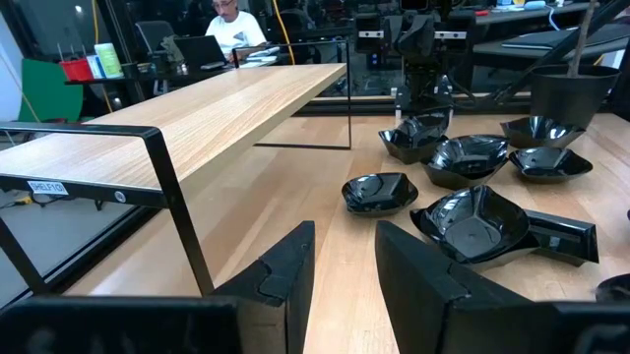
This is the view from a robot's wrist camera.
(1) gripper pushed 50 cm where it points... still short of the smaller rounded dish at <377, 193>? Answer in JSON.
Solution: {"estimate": false}
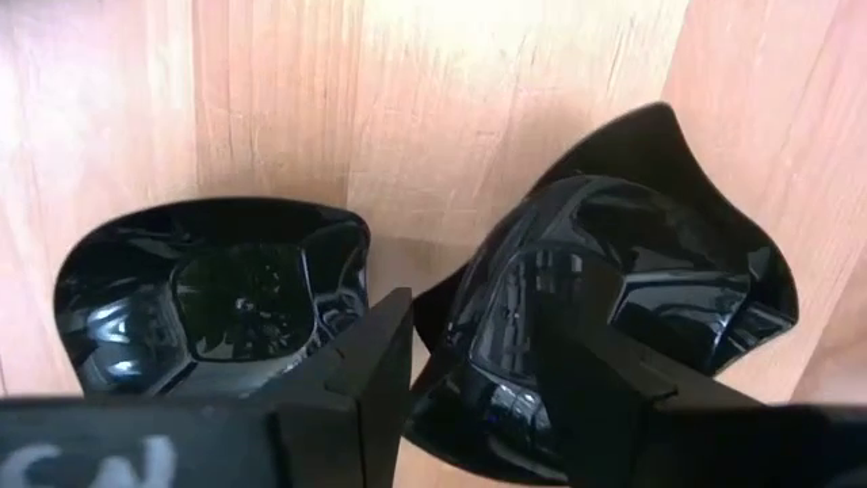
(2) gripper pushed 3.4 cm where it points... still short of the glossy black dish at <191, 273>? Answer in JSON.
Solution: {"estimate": false}
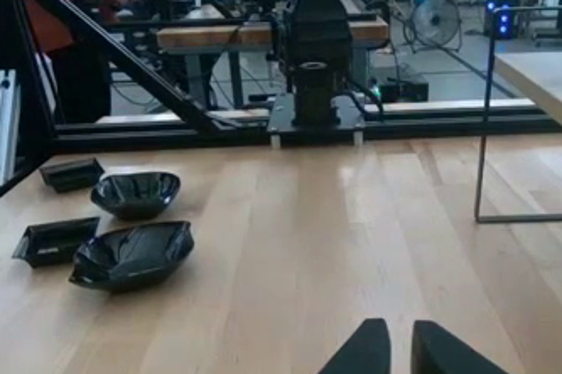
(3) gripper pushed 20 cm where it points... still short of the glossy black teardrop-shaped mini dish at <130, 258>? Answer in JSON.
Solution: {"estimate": true}
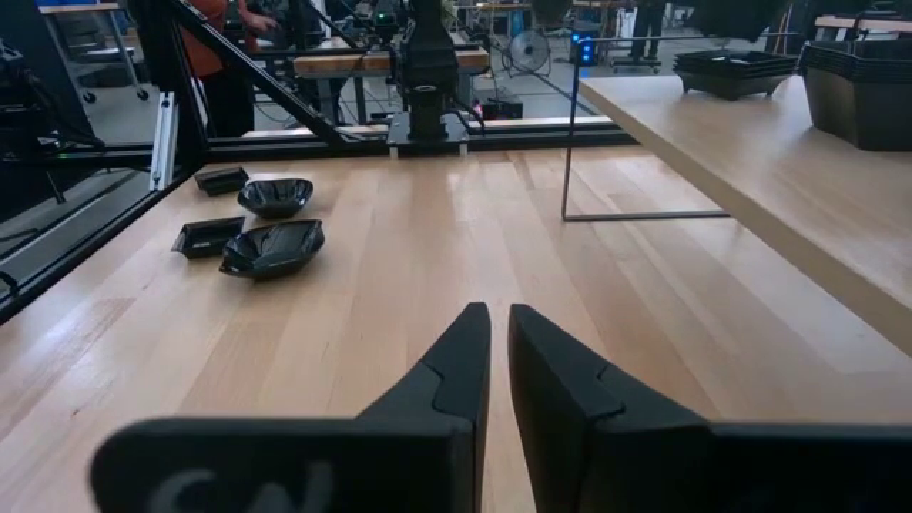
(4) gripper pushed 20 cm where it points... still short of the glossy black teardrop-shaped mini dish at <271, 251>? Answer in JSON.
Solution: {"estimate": true}
